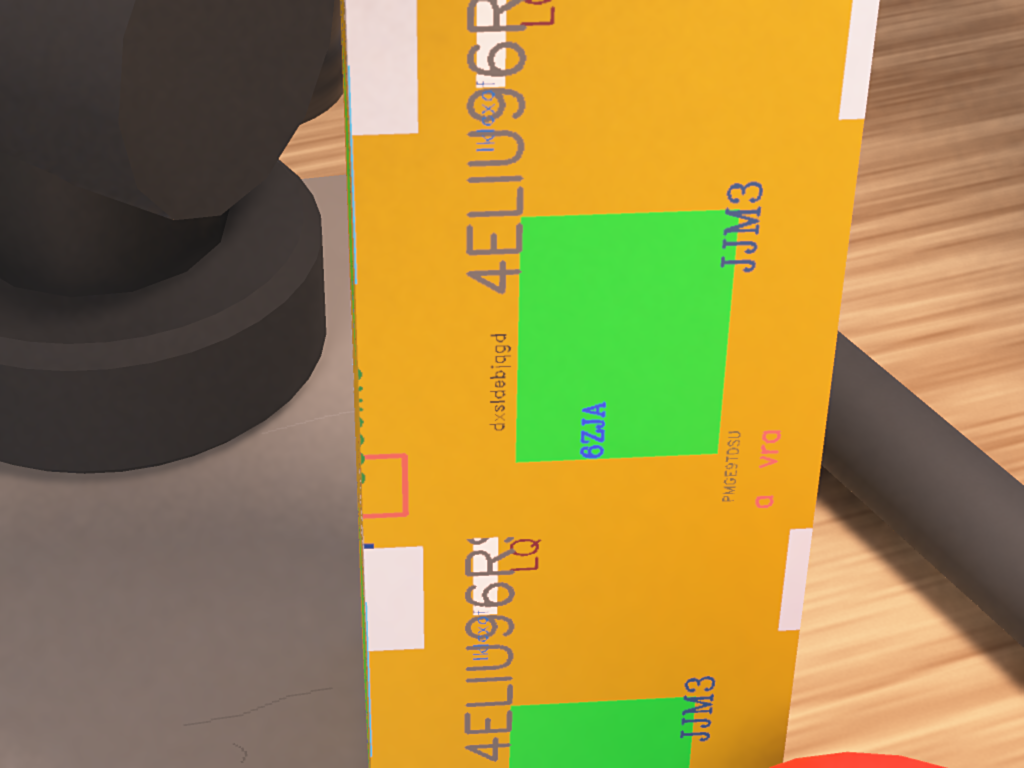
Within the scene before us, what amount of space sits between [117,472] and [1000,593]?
0.618 ft

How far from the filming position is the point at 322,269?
51.9 cm

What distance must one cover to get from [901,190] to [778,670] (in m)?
0.25

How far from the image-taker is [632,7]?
29.8cm

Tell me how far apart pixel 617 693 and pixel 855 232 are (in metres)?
0.23

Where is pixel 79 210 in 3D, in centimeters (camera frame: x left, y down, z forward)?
(9.0, -3.6, 47.6)

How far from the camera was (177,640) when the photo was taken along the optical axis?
0.46 metres

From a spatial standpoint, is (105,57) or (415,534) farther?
(105,57)

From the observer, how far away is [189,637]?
45.8 cm

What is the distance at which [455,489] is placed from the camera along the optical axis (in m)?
0.34

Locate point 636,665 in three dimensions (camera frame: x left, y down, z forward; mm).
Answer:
(-20, 45, 371)

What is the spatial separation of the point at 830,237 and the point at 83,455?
21.7cm

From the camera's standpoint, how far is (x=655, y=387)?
0.34 metres

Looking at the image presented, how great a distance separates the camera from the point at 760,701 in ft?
1.24

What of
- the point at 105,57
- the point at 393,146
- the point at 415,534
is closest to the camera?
the point at 393,146

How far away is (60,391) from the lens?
478 mm

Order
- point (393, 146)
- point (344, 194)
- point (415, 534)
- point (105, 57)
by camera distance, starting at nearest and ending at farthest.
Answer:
point (393, 146)
point (415, 534)
point (105, 57)
point (344, 194)

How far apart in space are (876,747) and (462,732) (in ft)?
0.33

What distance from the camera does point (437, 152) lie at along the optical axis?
309 mm

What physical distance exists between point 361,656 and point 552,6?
19.1cm

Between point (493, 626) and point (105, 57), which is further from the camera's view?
point (105, 57)

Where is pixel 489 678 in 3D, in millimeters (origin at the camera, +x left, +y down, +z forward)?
(4, 47, 370)

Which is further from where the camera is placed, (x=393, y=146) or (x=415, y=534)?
(x=415, y=534)
